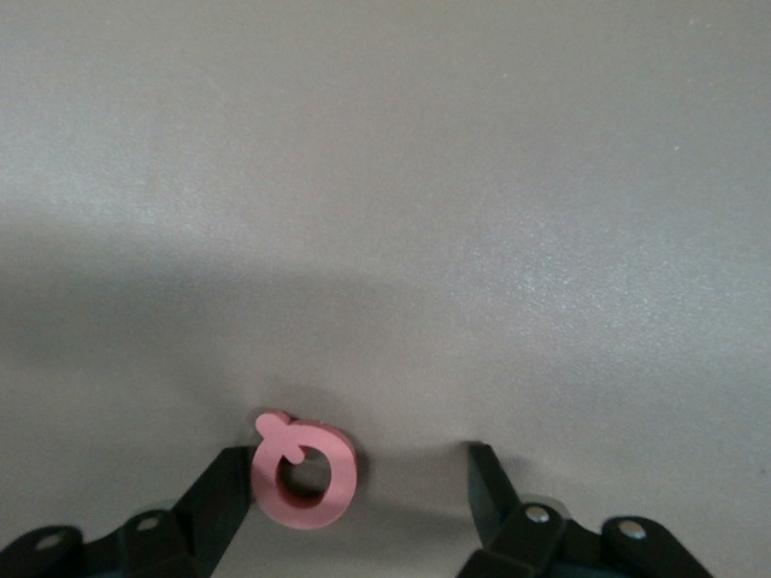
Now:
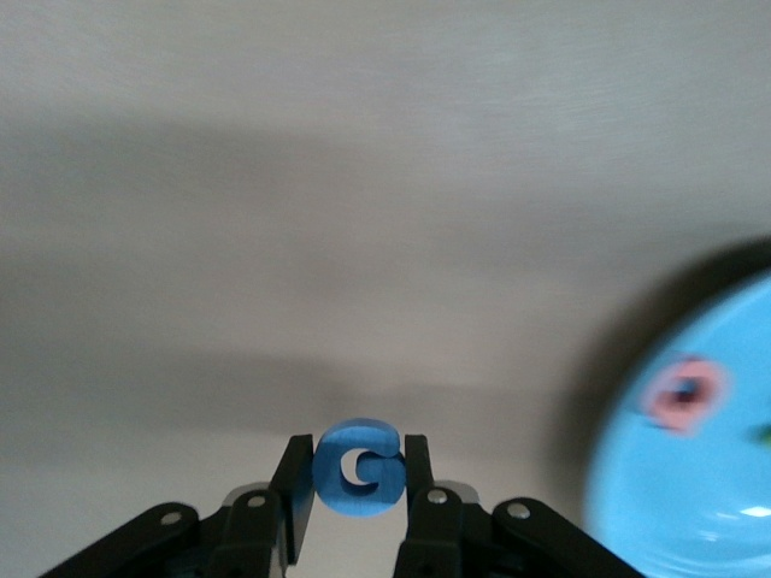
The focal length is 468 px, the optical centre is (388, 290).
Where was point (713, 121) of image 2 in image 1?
out of view
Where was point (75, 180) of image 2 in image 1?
[345, 562]
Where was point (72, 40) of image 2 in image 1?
[381, 429]
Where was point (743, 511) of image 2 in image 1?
out of view
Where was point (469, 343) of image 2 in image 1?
out of view
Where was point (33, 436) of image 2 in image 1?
out of view
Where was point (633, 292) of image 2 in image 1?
out of view
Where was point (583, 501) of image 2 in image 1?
out of view
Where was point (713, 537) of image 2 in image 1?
out of view
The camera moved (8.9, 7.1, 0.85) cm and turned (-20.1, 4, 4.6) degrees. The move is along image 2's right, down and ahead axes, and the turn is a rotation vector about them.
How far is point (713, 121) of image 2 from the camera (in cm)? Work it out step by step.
Match in image 1: out of view, so can't triangulate
Estimated depth: about 17.0 cm
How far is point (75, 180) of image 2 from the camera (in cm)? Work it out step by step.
Match in image 1: (345, 562)
Lens distortion: small
With the camera's turn undone = (345, 562) rotated by (20.1, -4, -4.6) degrees = (332, 378)
Shift in x = 332 - 75 = 257 px
Pixels from centre = 332 - 388 = -56 px
Depth = (focal length * move right - pixels from centre * move ahead) / shift = (468 * 8.9 - (-56) * 0.85) / 257 = (4165.2 - (-47.6)) / 257 = 4212.8 / 257 = 16.4 cm
